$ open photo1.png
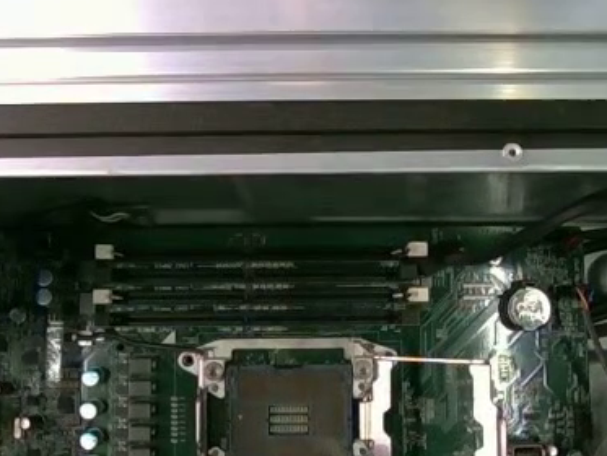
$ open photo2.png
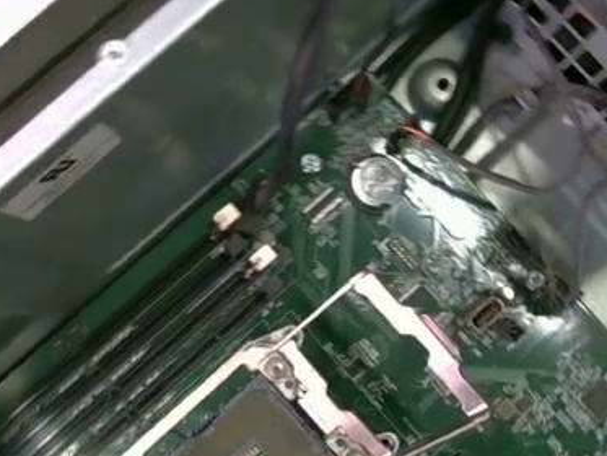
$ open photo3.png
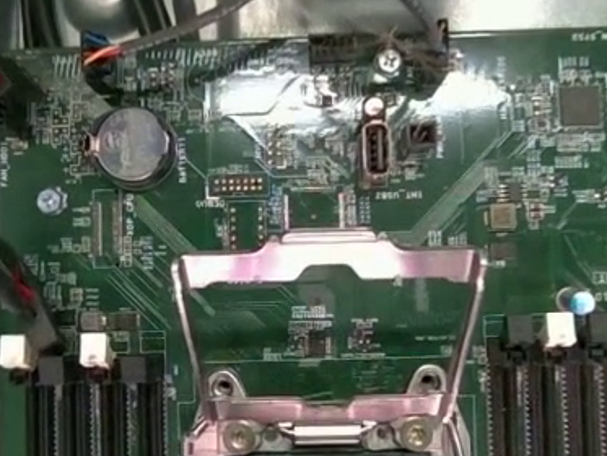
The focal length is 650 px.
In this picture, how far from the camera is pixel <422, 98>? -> 18.2 centimetres
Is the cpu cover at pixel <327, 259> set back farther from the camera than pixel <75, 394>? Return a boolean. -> false
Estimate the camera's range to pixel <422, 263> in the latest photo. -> 12.7 centimetres
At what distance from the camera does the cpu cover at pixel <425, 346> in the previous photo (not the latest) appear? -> 25.4 centimetres
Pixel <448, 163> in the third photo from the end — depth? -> 16.3 centimetres
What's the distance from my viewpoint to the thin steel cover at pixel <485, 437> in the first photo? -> 29.8 centimetres
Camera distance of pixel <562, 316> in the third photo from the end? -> 30.8 centimetres
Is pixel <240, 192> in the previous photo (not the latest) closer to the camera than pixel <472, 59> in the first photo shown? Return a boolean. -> true
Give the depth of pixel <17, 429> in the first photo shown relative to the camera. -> 29.1 centimetres
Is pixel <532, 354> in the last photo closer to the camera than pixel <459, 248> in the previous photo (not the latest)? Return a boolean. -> true
